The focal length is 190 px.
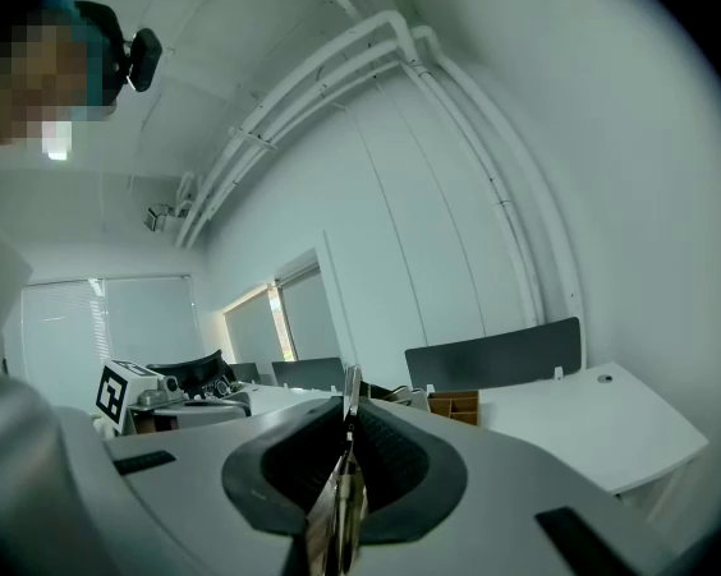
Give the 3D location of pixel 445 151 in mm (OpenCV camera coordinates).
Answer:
(473, -758, 916)

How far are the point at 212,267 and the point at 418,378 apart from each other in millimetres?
2909

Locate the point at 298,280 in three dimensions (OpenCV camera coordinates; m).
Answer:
(-0.561, -0.074, 1.695)

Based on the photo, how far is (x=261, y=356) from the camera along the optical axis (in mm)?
1994

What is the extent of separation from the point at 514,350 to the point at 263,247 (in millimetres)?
1963

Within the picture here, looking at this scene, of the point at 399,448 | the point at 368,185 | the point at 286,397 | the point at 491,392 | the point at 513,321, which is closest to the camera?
the point at 399,448

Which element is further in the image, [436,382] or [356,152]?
[356,152]

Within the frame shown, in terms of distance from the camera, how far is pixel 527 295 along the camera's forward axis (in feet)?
2.24

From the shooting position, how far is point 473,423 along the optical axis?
0.50 metres

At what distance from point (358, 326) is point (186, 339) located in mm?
2464

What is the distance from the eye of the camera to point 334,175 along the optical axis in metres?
1.27

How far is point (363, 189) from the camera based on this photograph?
1162 millimetres

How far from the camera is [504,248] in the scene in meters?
0.81

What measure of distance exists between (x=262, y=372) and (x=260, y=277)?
116.8 cm

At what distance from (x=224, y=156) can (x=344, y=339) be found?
1.84 metres

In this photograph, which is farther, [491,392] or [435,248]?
[435,248]

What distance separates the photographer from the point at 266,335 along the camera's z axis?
6.300 ft

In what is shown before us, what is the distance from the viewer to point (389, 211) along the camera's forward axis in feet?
3.57

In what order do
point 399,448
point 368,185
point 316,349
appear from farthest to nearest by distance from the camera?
point 316,349 → point 368,185 → point 399,448

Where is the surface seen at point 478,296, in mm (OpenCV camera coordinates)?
(579, 37, 871)

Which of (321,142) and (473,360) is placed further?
(321,142)

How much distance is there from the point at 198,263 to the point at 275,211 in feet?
6.04

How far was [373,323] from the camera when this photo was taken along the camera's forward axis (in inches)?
45.16
